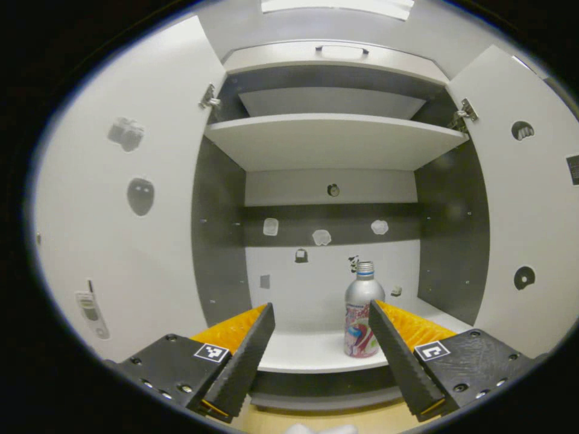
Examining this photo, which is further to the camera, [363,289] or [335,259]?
[335,259]

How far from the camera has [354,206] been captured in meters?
0.47

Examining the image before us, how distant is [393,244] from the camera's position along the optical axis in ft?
1.47

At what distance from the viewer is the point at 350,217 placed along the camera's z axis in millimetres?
468

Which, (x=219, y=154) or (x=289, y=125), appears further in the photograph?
(x=219, y=154)

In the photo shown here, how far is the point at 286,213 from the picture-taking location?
487 mm

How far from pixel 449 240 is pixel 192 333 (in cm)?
50.2

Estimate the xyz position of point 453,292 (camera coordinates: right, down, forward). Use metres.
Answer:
(0.339, 0.188, 0.269)

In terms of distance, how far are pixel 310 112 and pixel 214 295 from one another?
523 mm

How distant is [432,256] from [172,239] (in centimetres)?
52.8

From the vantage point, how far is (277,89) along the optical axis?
34.1 cm

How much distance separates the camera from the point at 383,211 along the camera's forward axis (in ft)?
1.51

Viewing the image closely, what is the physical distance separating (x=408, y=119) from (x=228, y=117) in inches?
18.96

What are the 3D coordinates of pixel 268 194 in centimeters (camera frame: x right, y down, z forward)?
(-5.7, -6.7, 50.0)

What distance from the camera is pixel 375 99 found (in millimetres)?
348

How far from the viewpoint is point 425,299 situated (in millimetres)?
382

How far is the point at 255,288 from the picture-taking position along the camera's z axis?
0.48m

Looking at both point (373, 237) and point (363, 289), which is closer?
point (363, 289)

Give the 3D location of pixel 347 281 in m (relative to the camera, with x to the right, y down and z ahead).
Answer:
(0.143, 0.189, 0.450)

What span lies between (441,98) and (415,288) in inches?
22.70

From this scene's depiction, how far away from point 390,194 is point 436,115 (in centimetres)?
27.7
